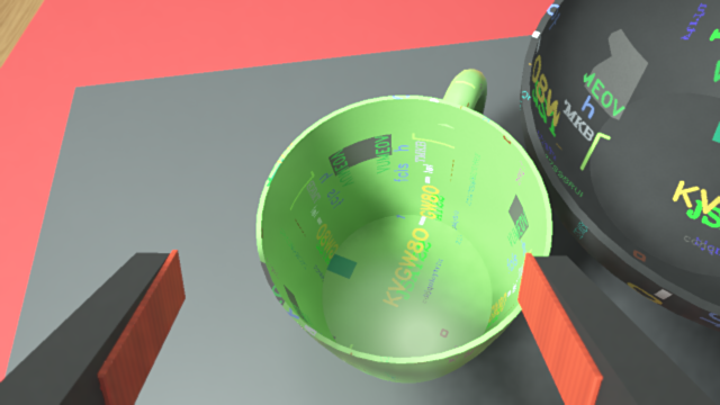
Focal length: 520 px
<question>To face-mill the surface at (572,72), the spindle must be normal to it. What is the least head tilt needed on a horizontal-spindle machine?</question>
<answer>41°</answer>
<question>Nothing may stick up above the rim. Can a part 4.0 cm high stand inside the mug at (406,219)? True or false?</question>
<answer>True</answer>
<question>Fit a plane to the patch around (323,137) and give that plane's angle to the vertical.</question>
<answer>1°</answer>
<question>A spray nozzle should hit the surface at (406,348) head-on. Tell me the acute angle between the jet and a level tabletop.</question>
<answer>90°</answer>
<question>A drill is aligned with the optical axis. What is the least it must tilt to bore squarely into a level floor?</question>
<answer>27°</answer>
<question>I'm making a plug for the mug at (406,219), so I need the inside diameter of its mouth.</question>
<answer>7.2 cm</answer>
